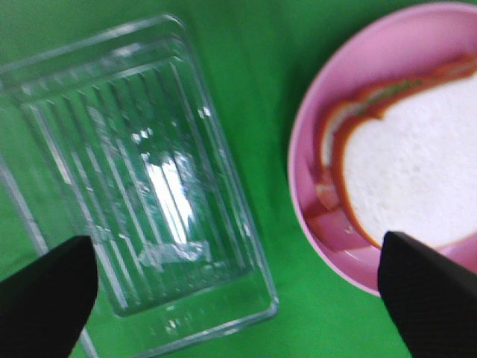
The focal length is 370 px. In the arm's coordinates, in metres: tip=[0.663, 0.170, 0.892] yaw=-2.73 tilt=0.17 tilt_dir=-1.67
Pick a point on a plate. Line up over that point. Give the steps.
Plate: at (419, 37)
Spot straight below the gripper: (216, 159)
Error right in the image ~ 0.137 m
Error up in the image ~ 0.089 m
Image right, in the arm's axes = (cos(yaw), sin(yaw)) = (cos(-2.73), sin(-2.73)) = (-0.916, -0.400)
Image up, in the arm's axes = (-sin(yaw), cos(yaw)) = (0.400, -0.916)
Move = error right * image right + error up * image up = 0.137 * (-0.916, -0.400) + 0.089 * (0.400, -0.916) = (-0.090, -0.136) m
Goal = tip + move = (0.663, 0.170) + (-0.090, -0.136) = (0.573, 0.034) m
Distance to move = sqrt((-0.090)**2 + (-0.136)**2) = 0.163 m
Already lined up (within 0.02 m)? 0.163 >= 0.02, so no
